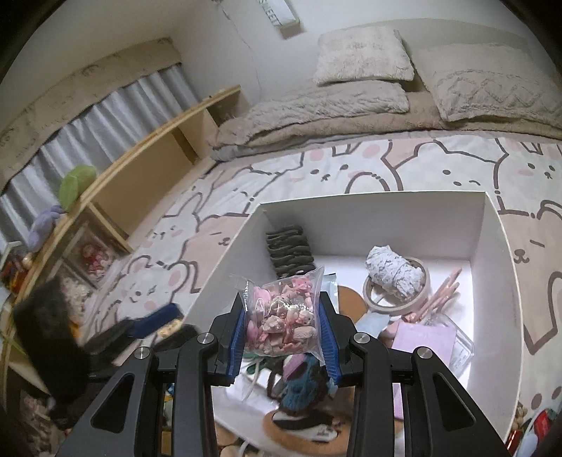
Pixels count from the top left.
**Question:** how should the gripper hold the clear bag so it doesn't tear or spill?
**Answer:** grip it gently with light, even pressure and keep it upright while moving it slowly.

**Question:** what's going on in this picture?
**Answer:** a black and blue gripper is holding a clear bag of pink and white bits over a white bin of assorted items, with a bed covered in a cat-patterned sheet behind it.

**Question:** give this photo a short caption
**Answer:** gripper holding a clear bag over a white bin

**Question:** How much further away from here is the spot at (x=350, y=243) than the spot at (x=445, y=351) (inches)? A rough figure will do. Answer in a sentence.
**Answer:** The spot at (x=350, y=243) is farther by 6 in.

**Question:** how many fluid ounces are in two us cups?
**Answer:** there are 16 us fluid ounces in two us cups.

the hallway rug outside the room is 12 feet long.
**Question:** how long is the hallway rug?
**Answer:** the hallway rug is 12 feet long.

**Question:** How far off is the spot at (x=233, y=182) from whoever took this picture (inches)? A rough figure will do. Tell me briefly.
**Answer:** 28 in or so.

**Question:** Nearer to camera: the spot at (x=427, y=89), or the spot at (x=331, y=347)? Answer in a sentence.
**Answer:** The spot at (x=331, y=347) is closest.

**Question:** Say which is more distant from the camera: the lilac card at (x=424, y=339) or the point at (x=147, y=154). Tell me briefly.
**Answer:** the point at (x=147, y=154)

